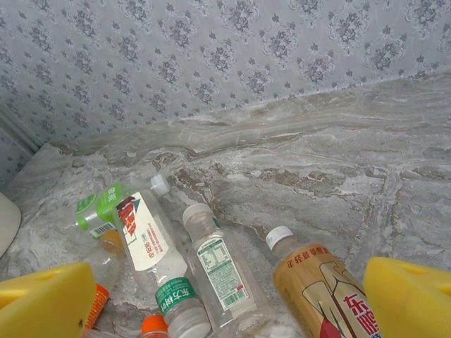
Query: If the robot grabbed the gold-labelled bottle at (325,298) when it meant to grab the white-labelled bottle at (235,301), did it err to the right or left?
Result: right
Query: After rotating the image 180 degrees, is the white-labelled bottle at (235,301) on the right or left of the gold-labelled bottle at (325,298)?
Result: right
